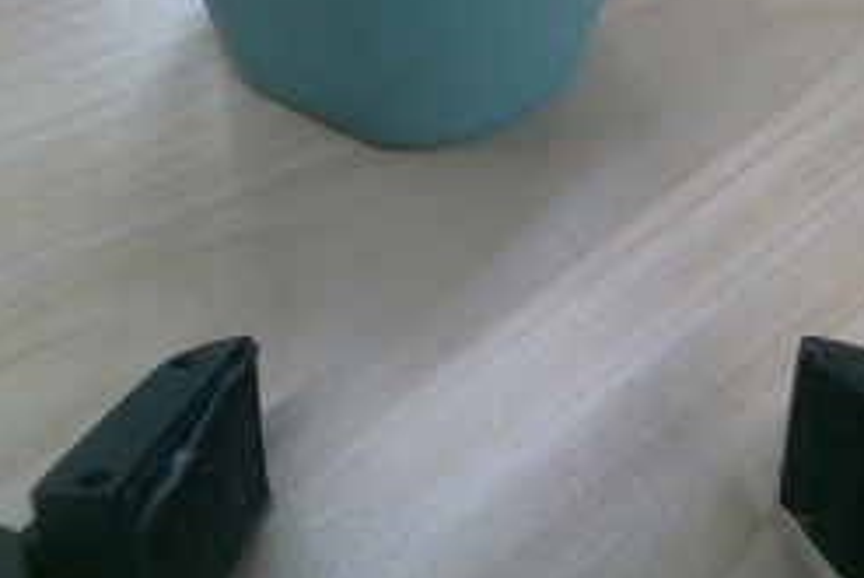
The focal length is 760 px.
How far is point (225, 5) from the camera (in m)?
0.120
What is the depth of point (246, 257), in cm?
12.2
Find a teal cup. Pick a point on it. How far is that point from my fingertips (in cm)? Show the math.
Where the fingertips would meet: pixel (516, 387), depth ≈ 11.4 cm
Teal cup: pixel (404, 22), depth ≈ 10.7 cm
Forward = object depth − fingertip depth = 10.7 − 11.4 = -0.7 cm
Right of the fingertips ≈ -1.6 cm
Down from the fingertips ≈ -5.2 cm
Distance = √(forward² + right² + down²) = √((-0.7)² + (-1.6)² + (-5.2)²) = 5.5 cm
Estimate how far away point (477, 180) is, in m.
0.133
